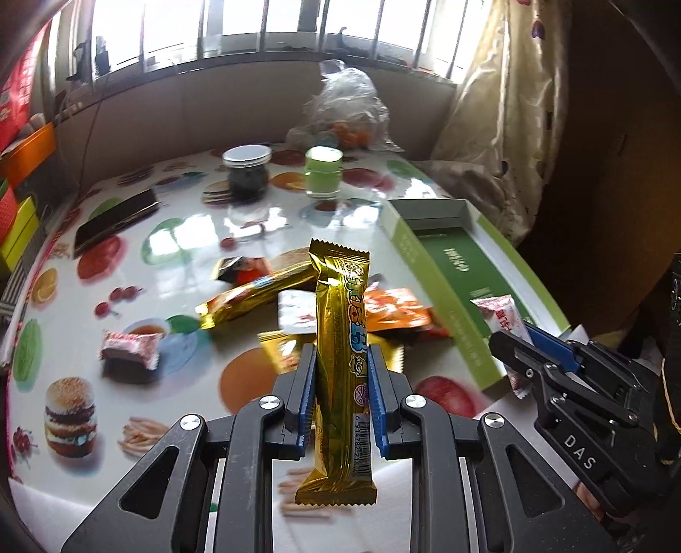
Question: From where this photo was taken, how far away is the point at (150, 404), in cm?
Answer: 15.6 cm

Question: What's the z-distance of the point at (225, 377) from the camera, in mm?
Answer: 185 mm

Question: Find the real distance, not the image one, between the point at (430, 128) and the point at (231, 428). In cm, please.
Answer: 86.1 cm

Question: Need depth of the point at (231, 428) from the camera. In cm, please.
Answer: 6.8 cm

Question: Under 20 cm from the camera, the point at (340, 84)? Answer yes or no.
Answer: no

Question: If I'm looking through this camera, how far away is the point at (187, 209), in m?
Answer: 0.321 m

